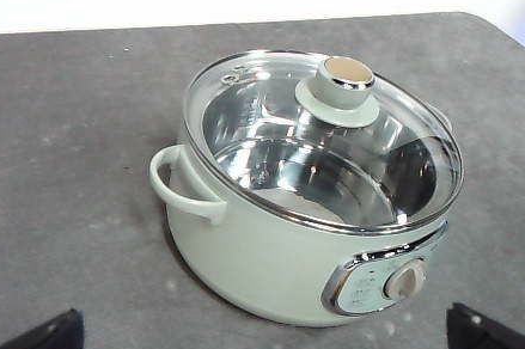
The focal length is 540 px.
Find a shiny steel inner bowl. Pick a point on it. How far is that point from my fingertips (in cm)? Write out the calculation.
Where the fingertips would meet: pixel (265, 324), depth: about 13.3 cm
Shiny steel inner bowl: pixel (317, 171), depth: about 56.2 cm
Forward = object depth - fingertip depth = 56.2 - 13.3 = 42.9 cm
Right of the fingertips: about 5.4 cm
Down from the fingertips: about -7.2 cm
Distance = sqrt(forward^2 + right^2 + down^2) = sqrt(42.9^2 + 5.4^2 + (-7.2)^2) = 43.8 cm
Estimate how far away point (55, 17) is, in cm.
72.2
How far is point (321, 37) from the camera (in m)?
0.885
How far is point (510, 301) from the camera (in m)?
0.552
